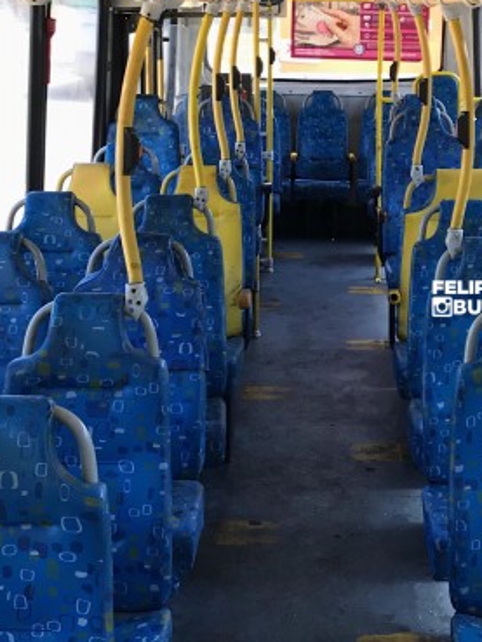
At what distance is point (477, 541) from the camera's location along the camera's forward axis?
3.69m

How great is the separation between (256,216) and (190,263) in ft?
11.1

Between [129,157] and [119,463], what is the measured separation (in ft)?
3.67

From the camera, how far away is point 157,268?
5.03 m

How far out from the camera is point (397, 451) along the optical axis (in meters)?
6.42

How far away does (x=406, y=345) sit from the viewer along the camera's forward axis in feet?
20.2

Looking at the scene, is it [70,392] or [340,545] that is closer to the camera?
[70,392]

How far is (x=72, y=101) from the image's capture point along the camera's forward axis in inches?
362

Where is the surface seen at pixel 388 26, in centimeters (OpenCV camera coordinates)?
(218, -435, 1564)

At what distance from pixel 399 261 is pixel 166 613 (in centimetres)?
435

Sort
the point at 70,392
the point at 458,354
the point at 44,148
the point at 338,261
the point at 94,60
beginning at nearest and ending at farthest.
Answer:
the point at 70,392, the point at 458,354, the point at 44,148, the point at 94,60, the point at 338,261

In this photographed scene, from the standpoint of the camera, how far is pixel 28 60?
296 inches

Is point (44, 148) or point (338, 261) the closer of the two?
point (44, 148)

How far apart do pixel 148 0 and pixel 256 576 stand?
2.56m

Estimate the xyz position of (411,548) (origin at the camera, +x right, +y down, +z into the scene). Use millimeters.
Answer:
(806, 1060, 5216)

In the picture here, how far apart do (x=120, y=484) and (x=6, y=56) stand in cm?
445

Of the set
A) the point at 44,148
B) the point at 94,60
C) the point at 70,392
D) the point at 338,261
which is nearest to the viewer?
the point at 70,392

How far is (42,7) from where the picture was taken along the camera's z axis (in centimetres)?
726

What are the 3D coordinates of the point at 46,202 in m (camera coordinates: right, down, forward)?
(-1.07, -0.66, 6.05)

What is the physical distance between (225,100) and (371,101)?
11.8 ft

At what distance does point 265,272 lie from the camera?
36.0 feet

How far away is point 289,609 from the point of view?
472 centimetres

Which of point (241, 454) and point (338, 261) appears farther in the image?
point (338, 261)
